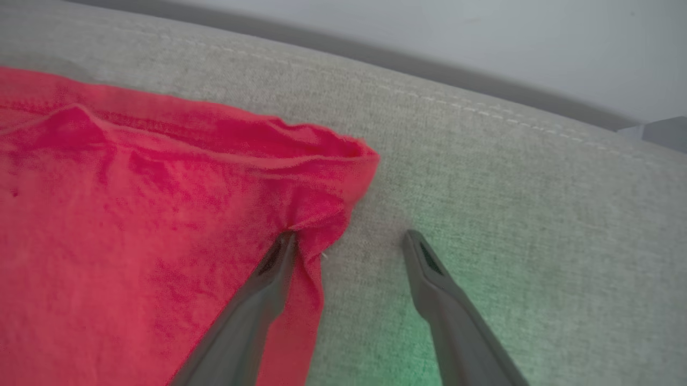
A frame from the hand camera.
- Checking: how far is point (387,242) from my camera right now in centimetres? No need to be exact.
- 12 cm
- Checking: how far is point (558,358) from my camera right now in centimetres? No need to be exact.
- 12 cm
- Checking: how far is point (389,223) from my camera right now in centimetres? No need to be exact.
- 13 cm
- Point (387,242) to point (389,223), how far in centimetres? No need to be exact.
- 1 cm
